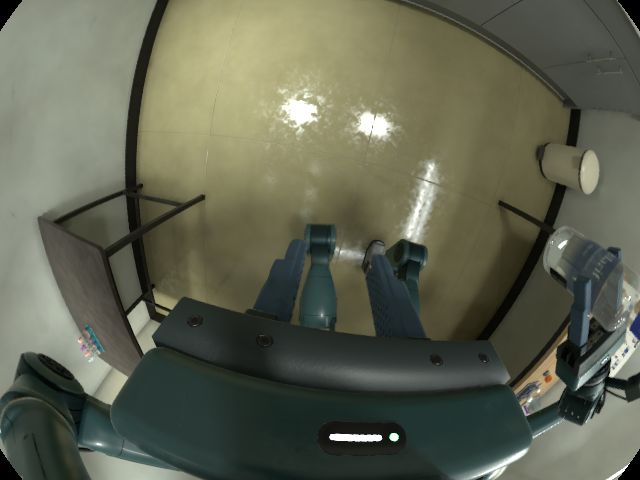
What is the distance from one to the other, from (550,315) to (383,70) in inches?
67.31

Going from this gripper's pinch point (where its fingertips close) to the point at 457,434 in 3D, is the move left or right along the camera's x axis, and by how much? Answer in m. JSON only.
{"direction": "right", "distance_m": 0.020}

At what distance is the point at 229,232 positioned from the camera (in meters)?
1.243

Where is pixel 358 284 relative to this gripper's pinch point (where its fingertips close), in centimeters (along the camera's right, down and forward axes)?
(21.6, 24.9, 117.8)

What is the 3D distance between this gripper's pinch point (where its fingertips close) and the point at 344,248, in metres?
1.095

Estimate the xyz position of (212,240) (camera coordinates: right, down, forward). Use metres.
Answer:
(-0.641, 0.003, 1.272)

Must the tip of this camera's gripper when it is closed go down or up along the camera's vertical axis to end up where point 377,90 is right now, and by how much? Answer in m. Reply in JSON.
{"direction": "up", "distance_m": 0.712}

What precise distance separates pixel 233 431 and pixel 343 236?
1.192 metres

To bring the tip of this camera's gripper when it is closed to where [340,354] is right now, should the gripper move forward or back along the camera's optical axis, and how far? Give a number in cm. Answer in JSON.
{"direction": "back", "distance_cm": 9.6}

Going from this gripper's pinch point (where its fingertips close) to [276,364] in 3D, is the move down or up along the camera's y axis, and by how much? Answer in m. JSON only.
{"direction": "down", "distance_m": 0.017}

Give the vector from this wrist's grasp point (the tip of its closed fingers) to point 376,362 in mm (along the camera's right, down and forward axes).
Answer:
(4, 20, -97)

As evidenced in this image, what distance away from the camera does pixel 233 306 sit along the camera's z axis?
4.834 feet

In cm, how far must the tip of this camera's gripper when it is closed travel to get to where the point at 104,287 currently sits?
82.4

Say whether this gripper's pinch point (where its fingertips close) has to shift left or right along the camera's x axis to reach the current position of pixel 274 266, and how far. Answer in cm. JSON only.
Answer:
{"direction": "left", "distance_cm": 3.4}

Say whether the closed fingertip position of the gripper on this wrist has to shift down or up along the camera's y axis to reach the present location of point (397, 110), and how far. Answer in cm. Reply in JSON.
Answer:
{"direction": "up", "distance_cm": 62.6}

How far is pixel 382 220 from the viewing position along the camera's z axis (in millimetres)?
1161

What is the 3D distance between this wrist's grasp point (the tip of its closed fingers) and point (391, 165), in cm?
102.4

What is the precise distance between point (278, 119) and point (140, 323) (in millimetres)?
1811

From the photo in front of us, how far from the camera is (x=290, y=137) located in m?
1.018

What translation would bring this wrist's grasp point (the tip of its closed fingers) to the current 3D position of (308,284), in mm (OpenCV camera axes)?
(-46, 118, 518)
